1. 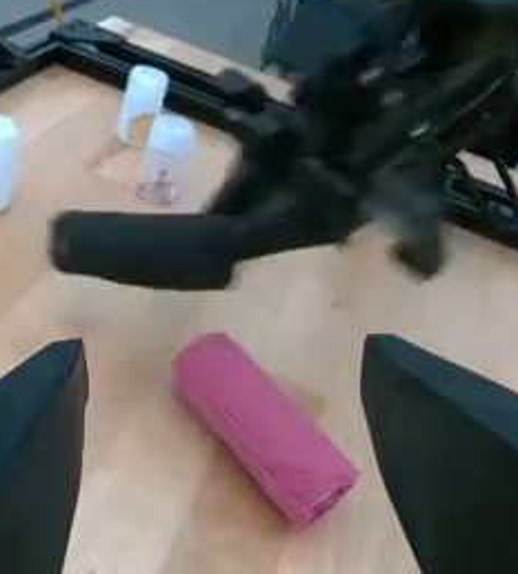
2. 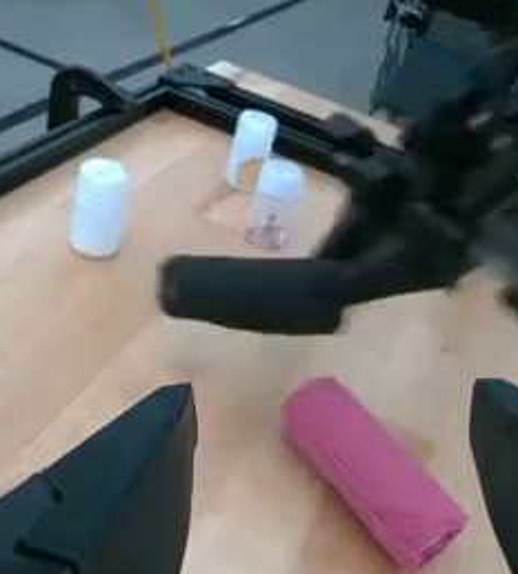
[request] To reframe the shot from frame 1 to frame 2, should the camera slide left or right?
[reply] left
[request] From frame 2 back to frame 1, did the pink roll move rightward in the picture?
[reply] no
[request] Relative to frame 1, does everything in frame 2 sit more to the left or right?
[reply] right
